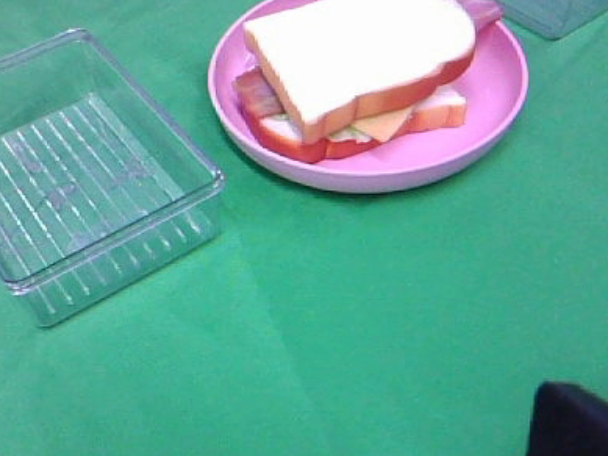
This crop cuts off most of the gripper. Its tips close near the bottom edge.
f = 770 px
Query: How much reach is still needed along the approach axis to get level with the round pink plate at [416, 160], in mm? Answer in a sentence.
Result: The along-axis distance from the fingertips to the round pink plate at [416, 160] works out to 379 mm.
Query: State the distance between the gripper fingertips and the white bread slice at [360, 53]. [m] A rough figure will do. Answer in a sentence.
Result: Measured at the fingertips, my distance to the white bread slice at [360, 53] is 0.41 m.
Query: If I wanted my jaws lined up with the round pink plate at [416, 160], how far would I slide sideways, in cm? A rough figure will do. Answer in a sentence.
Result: The off-center distance of the round pink plate at [416, 160] from the gripper centerline is 11 cm to the right.
